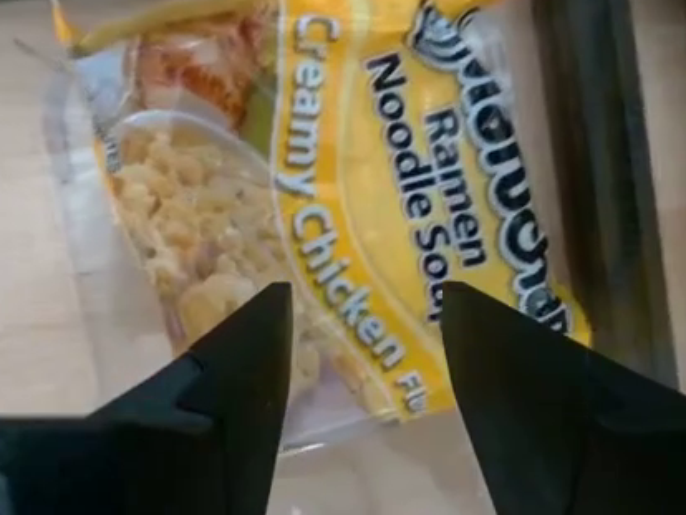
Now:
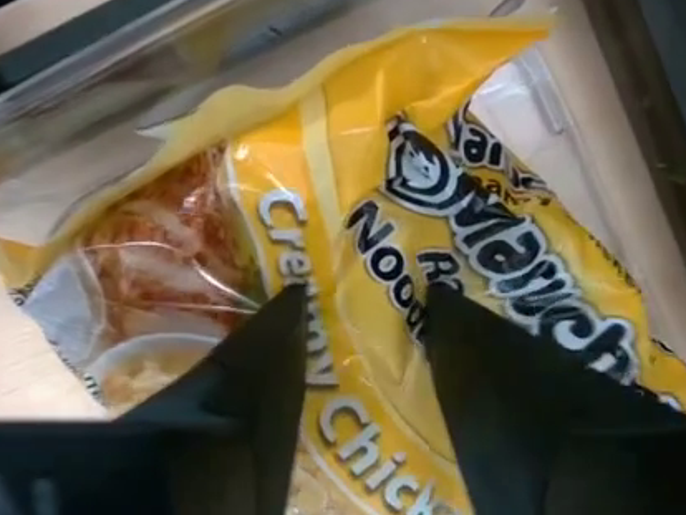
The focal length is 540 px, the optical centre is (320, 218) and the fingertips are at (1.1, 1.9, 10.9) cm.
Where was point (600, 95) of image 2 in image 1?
[530, 76]
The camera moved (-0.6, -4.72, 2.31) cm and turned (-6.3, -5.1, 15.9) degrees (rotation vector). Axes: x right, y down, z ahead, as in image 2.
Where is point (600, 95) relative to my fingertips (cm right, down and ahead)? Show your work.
Same point in image 1: (530, 76)
Lens distortion: small
With the camera's turn undone = (530, 76) rotated by (6.3, 5.1, -15.9) degrees = (537, -60)
Parallax in y = -60 - 95 = -155 px
Pixels from centre = -60 - 218 = -278 px
Depth = (focal length · move down - pixels from centre · move ahead) / parallax = (540 · (-4.72) - (-278) · 2.31) / (-155) = (-2548.8 - (-642.18)) / (-155) = -1906.62 / (-155) = 12.3 cm
Right of the camera = (x - centre x) · depth / focal length = (600 - 320) · 12.3 / 540 = 6.4 cm
Down from the camera = (y - centre y) · depth / focal length = (95 - 218) · 12.3 / 540 = -2.8 cm
From the fingertips = (right, down, depth) - fingertips = (6.4, -2.8, 12.3) - (1.1, 1.9, 10.9) = (5.3, -4.7, 1.4) cm
Between the fingers? no
